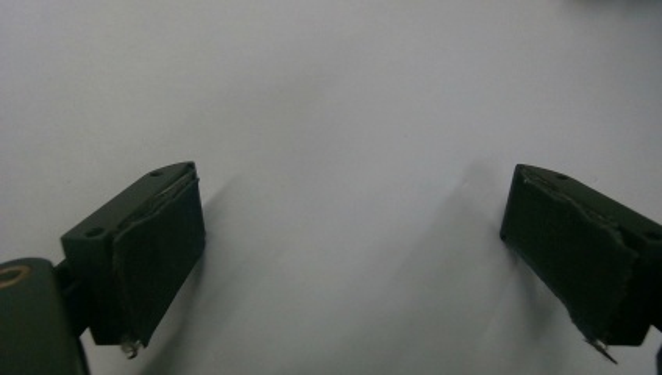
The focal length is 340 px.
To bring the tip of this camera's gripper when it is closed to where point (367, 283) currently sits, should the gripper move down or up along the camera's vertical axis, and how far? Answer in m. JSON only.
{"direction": "down", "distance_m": 0.032}

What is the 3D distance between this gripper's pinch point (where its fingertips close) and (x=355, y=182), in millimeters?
5

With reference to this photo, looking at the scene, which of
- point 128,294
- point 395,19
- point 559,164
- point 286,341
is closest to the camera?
point 128,294

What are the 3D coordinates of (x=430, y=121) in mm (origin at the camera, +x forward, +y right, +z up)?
(122, 36, 24)

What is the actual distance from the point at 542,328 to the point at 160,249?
10.2cm

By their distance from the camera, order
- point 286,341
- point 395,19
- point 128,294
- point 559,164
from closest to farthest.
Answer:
point 128,294
point 286,341
point 559,164
point 395,19

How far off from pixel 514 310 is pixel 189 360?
0.295 feet

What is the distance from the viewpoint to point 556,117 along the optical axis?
0.125 m

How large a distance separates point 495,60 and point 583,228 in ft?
0.309

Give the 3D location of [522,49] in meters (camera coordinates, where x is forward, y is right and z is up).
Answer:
(0.139, 0.079, 0.057)

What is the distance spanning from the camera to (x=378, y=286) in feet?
0.318

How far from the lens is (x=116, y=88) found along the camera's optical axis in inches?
4.80

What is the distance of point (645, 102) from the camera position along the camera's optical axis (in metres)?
0.130

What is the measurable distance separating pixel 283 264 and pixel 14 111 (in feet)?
0.357

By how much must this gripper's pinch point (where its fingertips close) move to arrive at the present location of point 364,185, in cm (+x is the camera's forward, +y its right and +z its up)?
(0.3, 0.6, -0.4)

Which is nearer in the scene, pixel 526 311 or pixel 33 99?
pixel 526 311

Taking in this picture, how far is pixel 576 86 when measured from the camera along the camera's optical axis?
0.132 meters

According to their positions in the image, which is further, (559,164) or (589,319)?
(559,164)

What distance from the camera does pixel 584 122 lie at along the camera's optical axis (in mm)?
125

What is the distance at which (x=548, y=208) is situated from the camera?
7.3cm

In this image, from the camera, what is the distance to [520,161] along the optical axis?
0.384 feet

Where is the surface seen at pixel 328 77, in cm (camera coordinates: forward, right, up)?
(12.7, -0.1, 4.1)

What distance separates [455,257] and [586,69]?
0.101 m

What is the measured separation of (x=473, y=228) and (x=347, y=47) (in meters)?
0.083

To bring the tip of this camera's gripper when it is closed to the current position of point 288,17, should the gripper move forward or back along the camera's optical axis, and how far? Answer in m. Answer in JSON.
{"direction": "forward", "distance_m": 0.030}

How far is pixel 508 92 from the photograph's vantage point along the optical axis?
129mm
